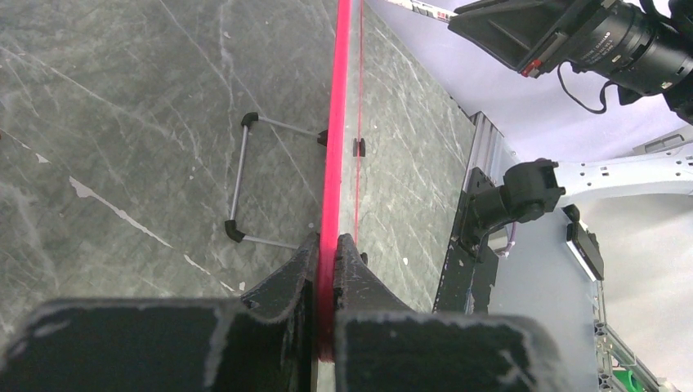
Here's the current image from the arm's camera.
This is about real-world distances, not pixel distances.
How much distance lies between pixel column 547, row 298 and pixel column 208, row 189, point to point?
My estimate is 70.6 centimetres.
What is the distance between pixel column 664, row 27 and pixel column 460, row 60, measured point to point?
About 47.8 centimetres, straight-line.
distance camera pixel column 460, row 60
The depth is 76.0 centimetres.
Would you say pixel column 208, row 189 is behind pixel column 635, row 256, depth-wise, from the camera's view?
no
